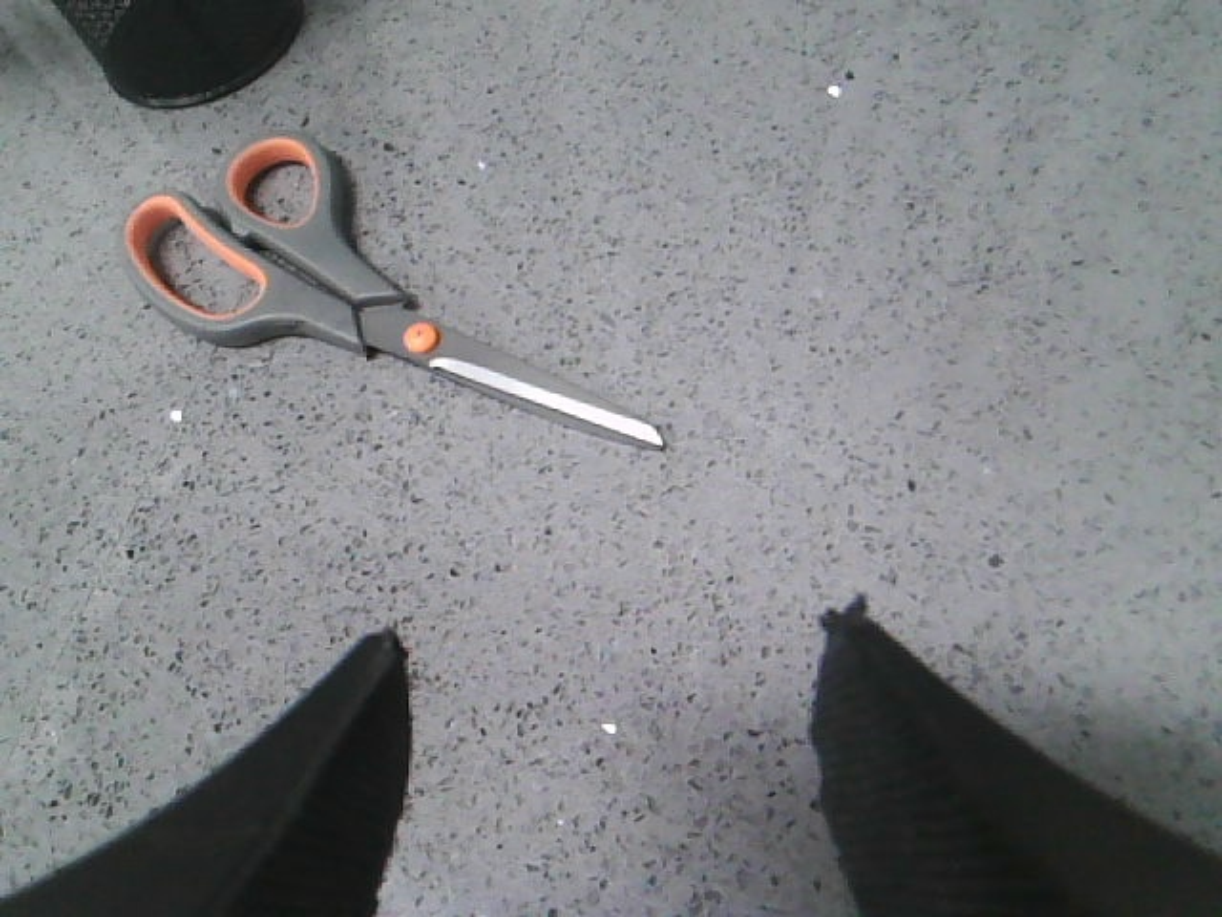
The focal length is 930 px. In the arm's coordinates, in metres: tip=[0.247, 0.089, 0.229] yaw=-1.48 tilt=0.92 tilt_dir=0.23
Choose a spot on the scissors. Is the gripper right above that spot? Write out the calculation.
Scissors: at (337, 300)
Going straight down, the gripper lands at: (715, 831)
Gap right in the image ≈ -0.102 m
Gap up in the image ≈ 0.155 m
Image right, in the arm's axes = (cos(yaw), sin(yaw)) = (cos(-1.48), sin(-1.48)) = (0.091, -0.996)
Image up, in the arm's axes = (-sin(yaw), cos(yaw)) = (0.996, 0.091)
Move = gap right * image right + gap up * image up = -0.102 * (0.091, -0.996) + 0.155 * (0.996, 0.091) = (0.145, 0.116) m
New position = tip + move = (0.247, 0.089) + (0.145, 0.116) = (0.392, 0.205) m
Distance to move = sqrt(0.145^2 + 0.116^2) = 0.186 m
Lined up (within 0.02 m)? 0.186 >= 0.02, so no
